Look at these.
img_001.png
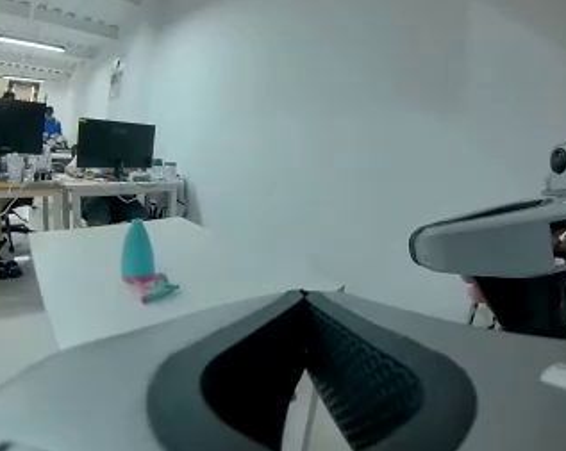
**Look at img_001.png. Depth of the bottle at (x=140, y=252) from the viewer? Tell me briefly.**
58.8 centimetres from the camera.

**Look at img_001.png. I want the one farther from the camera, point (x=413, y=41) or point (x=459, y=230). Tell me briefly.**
That's point (x=413, y=41).

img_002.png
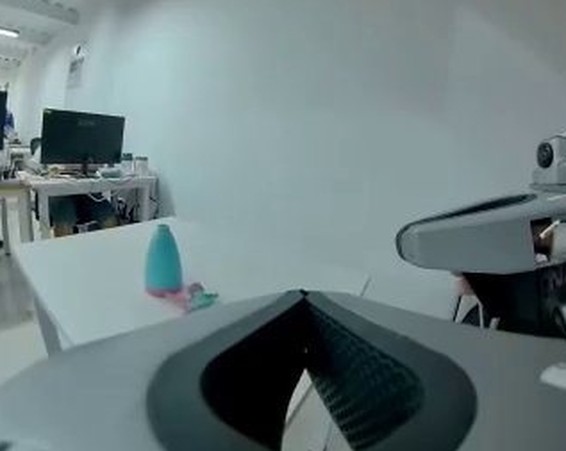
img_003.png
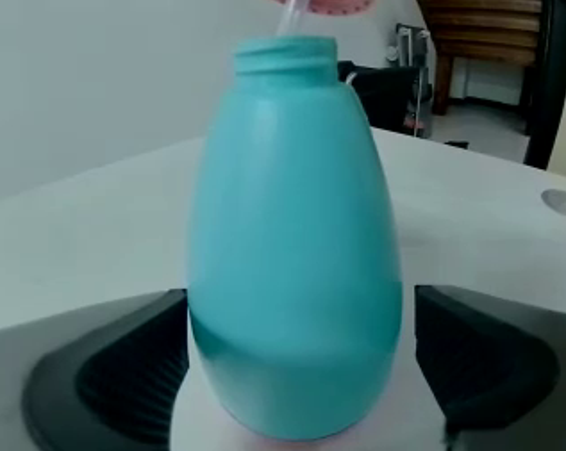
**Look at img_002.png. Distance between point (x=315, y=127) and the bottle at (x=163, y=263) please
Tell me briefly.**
About 112.7 centimetres, straight-line.

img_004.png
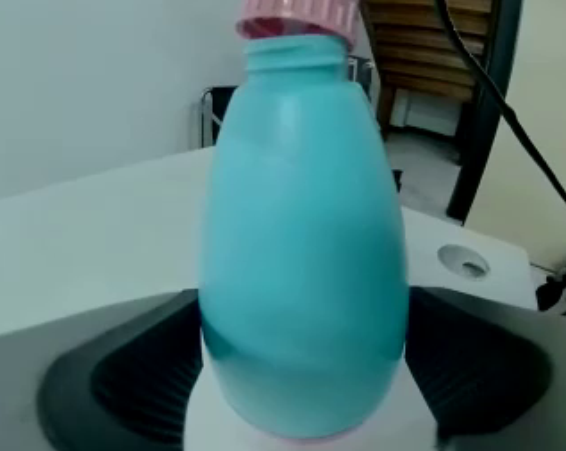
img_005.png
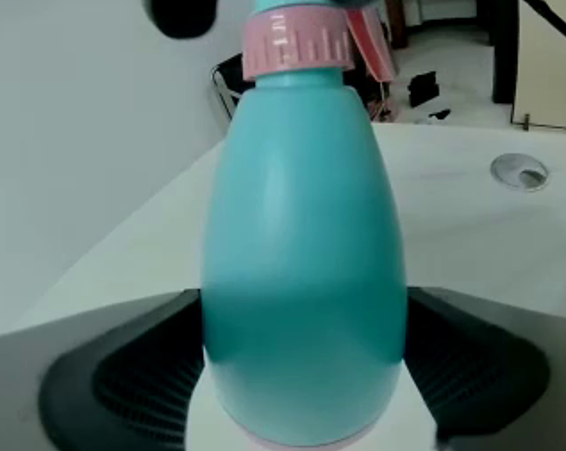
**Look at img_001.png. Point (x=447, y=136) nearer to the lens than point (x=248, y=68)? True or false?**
True.

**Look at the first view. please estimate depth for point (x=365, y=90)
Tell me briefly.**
I'd estimate 119.2 centimetres.

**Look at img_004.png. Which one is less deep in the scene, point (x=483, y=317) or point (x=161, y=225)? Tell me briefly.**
Point (x=483, y=317).

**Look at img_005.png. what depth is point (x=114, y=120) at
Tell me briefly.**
Close to 90.0 centimetres.

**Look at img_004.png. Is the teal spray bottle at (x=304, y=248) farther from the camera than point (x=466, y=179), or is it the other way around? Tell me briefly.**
Point (x=466, y=179), by depth.

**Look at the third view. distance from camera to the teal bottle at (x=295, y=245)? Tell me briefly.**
Looks like 5.9 centimetres.

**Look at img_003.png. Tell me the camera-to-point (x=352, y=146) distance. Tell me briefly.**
The camera is 5.7 centimetres from point (x=352, y=146).

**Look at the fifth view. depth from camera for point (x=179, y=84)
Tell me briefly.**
Around 104.4 centimetres.

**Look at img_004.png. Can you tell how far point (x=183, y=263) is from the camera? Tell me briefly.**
25.7 centimetres from the camera.

